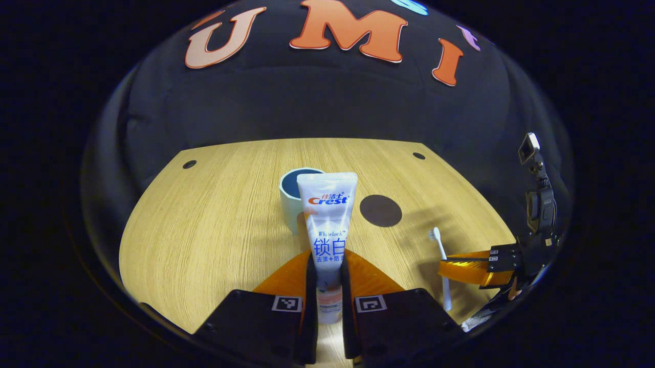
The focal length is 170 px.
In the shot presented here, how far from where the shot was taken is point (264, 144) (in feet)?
1.75

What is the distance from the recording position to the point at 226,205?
0.28 metres

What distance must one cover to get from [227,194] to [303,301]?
1.033 ft

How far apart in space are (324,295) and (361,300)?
0.216ft

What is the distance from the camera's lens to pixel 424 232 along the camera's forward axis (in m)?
0.26

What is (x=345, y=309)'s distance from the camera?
0.208 feet

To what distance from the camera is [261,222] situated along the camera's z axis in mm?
256

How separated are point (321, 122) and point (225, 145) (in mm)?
384

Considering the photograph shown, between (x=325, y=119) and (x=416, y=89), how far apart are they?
40.2cm

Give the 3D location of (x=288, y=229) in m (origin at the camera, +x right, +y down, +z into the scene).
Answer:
(-0.061, 0.076, 0.251)

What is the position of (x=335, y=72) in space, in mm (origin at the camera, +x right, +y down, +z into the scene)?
(28, -420, 404)

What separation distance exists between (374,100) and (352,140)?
0.20 meters

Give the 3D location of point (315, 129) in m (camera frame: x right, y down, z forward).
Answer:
(-0.039, -0.243, 0.564)

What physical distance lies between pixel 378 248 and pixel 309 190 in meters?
0.19

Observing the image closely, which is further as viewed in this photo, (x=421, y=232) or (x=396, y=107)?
(x=396, y=107)

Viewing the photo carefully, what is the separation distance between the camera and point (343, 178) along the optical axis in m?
0.10

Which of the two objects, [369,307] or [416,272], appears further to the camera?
[416,272]

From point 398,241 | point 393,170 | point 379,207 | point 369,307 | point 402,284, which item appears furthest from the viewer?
point 393,170

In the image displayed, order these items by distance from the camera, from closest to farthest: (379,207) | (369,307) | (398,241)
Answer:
1. (369,307)
2. (398,241)
3. (379,207)

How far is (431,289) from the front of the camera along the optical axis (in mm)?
160

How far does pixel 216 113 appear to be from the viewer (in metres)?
0.44

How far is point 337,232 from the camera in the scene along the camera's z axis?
109 mm

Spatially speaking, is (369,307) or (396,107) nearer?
(369,307)
